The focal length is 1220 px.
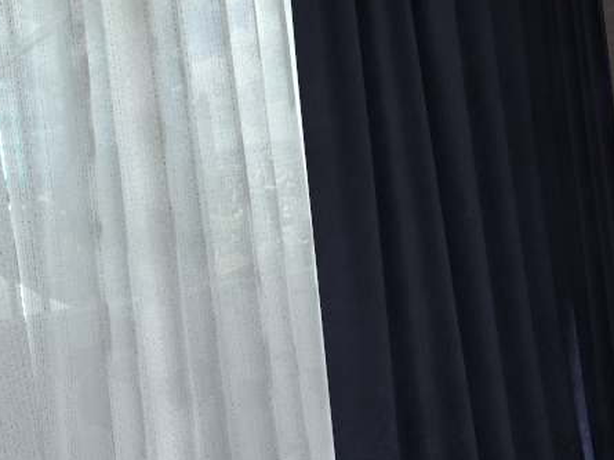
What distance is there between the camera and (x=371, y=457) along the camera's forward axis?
3.48m

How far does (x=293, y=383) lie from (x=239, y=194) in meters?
0.55

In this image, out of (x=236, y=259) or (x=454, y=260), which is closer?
(x=236, y=259)

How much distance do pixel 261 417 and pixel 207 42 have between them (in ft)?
3.27

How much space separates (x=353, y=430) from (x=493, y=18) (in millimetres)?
1472

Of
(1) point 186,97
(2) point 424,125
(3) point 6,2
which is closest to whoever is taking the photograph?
(3) point 6,2

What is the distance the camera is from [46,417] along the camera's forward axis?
9.20 feet

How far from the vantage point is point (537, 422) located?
3.95 m

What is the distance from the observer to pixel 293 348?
131 inches

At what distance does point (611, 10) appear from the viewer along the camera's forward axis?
91.8 inches

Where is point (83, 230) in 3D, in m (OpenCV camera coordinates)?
(-0.53, 0.00, 2.87)

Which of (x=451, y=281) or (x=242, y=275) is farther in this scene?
(x=451, y=281)

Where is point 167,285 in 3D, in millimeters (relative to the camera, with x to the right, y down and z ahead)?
(-348, 138, 3034)

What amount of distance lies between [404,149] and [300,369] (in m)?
0.75

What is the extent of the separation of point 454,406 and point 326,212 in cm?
75

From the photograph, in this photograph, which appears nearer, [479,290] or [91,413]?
[91,413]

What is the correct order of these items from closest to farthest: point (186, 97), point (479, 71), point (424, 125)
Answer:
point (186, 97), point (424, 125), point (479, 71)

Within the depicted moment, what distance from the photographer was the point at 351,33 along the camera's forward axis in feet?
11.5

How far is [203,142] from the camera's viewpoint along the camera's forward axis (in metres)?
3.22

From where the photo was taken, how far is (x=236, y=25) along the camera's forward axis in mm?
3305

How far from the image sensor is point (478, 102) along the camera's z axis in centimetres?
392

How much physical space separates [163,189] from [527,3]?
5.60 feet

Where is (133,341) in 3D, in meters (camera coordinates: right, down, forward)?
(-0.43, 0.27, 2.97)
